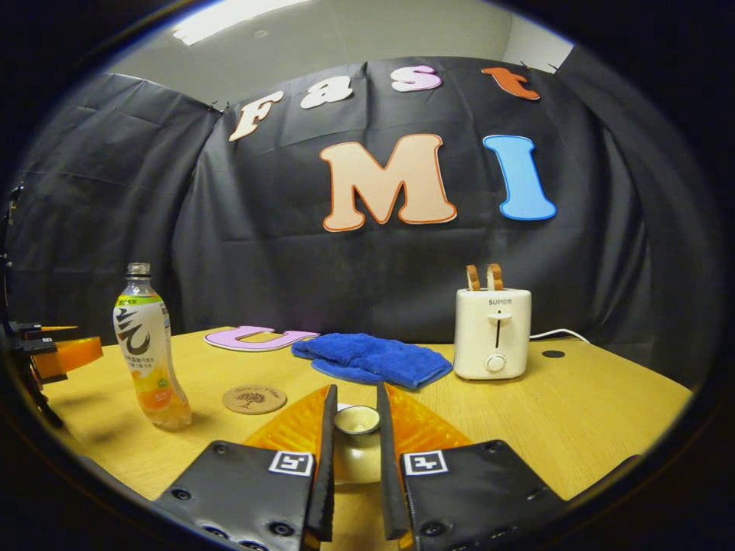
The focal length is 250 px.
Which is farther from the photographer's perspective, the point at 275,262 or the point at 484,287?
the point at 275,262

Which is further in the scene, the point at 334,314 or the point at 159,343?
the point at 334,314

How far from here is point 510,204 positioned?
0.581 m

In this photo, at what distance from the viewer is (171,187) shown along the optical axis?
81.9 centimetres

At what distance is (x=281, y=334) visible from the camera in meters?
0.861

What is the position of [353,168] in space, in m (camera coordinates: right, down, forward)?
(-0.042, -0.382, 0.702)

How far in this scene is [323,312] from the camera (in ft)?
2.653

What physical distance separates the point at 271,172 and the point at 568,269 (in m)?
1.096

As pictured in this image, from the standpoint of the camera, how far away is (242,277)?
0.895 meters

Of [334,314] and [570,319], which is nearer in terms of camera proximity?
[570,319]

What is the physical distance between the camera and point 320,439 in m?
0.080

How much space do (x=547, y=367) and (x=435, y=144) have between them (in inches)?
29.00

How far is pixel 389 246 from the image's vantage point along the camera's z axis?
27.71 inches

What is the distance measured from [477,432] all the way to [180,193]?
140.4 centimetres

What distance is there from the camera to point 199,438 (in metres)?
0.171

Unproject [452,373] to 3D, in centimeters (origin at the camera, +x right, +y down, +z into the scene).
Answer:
(17.2, 22.2, 43.1)

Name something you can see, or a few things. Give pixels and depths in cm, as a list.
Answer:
- teacup lid [356, 422]: 10.8 cm
- blue cloth [371, 359]: 44.9 cm
- coaster [255, 398]: 29.8 cm

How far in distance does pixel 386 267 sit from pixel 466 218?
0.285 metres
